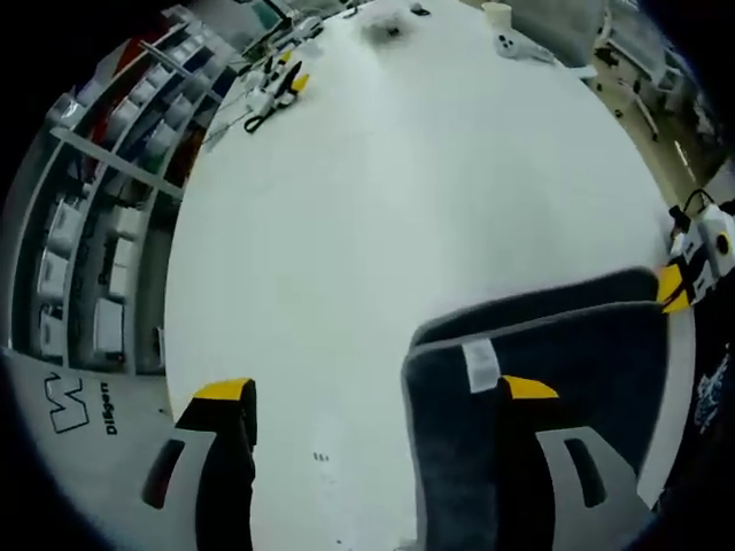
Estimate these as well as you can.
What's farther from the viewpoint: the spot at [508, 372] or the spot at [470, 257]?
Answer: the spot at [470, 257]
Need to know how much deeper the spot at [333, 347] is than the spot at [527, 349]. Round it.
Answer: 4 inches
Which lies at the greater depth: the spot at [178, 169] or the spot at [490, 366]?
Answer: the spot at [178, 169]
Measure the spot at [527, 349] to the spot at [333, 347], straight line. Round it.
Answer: 9 inches
